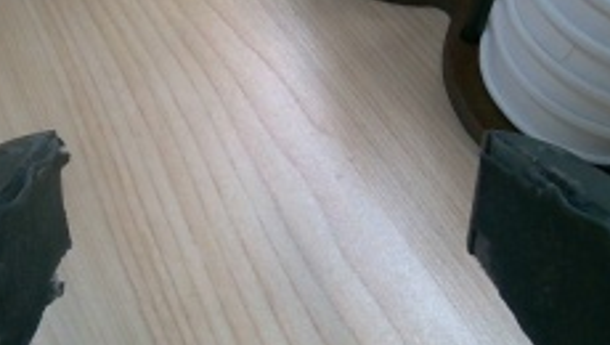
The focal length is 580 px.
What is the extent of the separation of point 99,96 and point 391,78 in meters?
0.111

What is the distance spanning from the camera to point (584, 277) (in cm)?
7.9

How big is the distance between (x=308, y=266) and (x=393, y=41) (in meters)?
0.093

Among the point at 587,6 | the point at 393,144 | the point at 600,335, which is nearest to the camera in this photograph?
the point at 600,335

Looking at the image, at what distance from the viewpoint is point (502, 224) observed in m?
0.096

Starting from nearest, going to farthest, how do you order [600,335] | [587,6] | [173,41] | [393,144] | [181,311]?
[600,335] < [587,6] < [181,311] < [393,144] < [173,41]

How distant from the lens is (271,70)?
0.717ft

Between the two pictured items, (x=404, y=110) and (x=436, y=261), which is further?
(x=404, y=110)

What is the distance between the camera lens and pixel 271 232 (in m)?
0.192

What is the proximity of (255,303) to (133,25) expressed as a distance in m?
0.125

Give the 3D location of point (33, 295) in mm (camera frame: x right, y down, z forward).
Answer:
(-38, 17, 78)

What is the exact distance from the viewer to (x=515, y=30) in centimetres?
17.2

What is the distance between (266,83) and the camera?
8.51 inches

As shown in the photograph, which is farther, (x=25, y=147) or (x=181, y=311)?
(x=181, y=311)

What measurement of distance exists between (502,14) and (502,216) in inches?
4.11

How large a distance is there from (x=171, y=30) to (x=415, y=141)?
0.105m

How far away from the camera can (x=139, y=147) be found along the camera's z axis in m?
0.205

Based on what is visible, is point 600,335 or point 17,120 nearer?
point 600,335

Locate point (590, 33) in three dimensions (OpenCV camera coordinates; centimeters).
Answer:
(6.9, -3.4, 14.9)

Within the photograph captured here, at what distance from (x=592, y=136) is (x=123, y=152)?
14.9 cm

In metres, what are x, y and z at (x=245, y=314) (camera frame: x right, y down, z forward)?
(-0.019, 0.044, 0.180)

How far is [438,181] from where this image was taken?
19.9 centimetres

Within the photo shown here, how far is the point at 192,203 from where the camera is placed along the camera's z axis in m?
0.196
